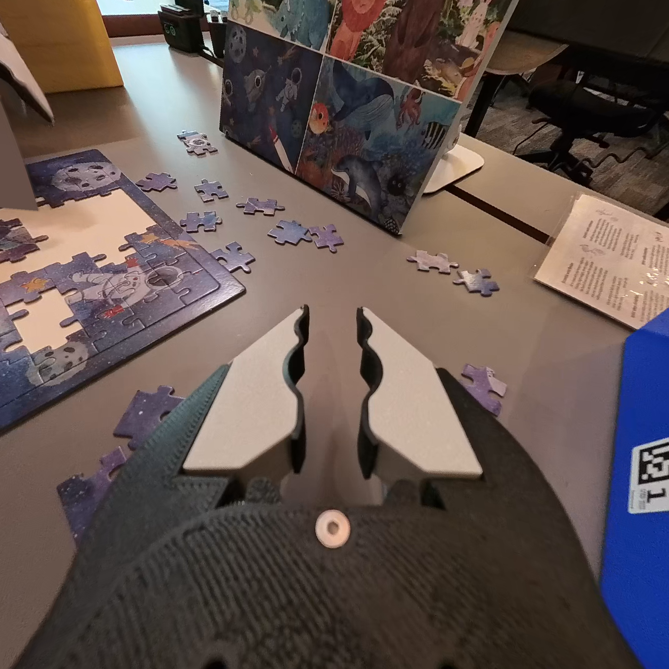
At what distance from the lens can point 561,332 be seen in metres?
0.234

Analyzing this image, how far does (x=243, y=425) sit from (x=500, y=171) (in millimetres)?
482

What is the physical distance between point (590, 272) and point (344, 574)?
357 millimetres

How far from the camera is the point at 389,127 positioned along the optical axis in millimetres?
259

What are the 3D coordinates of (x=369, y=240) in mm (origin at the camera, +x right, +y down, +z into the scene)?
(35, -94, 283)

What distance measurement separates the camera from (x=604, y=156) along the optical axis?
215.3 centimetres

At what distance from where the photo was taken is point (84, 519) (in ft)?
0.456

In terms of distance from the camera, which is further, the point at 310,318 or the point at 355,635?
the point at 310,318

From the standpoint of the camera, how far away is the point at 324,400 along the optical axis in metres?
0.185

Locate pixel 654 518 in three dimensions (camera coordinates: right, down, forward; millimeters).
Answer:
(151, 87, 132)

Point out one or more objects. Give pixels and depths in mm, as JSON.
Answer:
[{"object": "blue box", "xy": [636, 415], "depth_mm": 177}, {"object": "bare grey table", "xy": [379, 289], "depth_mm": 246}]

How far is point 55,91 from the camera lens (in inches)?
16.26

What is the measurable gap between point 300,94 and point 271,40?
6.4 centimetres

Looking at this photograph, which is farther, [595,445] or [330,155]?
[330,155]

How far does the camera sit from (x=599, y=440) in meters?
0.184

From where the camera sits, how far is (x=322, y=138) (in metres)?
0.301

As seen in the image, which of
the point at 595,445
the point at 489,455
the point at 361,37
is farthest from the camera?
the point at 361,37

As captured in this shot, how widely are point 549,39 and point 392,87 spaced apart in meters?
0.115
